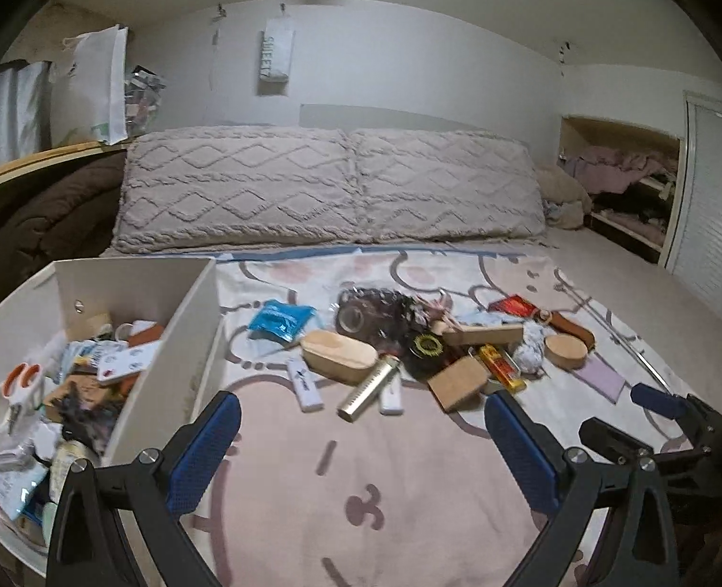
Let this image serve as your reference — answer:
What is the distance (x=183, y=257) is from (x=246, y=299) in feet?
0.525

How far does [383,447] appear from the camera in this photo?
0.220 meters

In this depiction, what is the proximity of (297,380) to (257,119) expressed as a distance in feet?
3.763

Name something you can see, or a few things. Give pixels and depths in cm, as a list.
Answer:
- gold tube (369, 388): 26.6 cm
- wooden oval box (338, 355): 29.4 cm
- white box (192, 325): 20.6 cm
- white USB stick (305, 389): 26.8 cm

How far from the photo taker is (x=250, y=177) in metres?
0.643

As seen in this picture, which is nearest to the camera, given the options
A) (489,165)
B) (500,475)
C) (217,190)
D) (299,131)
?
(500,475)

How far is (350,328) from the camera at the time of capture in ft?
1.054

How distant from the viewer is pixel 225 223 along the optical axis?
612 millimetres

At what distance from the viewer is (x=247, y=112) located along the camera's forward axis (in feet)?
3.210

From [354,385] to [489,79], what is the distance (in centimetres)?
151.2

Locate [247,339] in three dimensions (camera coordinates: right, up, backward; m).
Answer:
(-0.140, -0.056, -0.341)

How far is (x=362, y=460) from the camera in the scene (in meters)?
0.208

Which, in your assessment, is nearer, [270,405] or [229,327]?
[270,405]

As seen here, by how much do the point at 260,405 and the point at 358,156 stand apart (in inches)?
29.48

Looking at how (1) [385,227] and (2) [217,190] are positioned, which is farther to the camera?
(1) [385,227]

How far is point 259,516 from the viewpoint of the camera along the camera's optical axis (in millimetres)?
152

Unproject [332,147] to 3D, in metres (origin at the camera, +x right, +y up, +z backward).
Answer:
(-0.078, 0.410, -0.749)

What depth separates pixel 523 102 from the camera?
3.659 ft
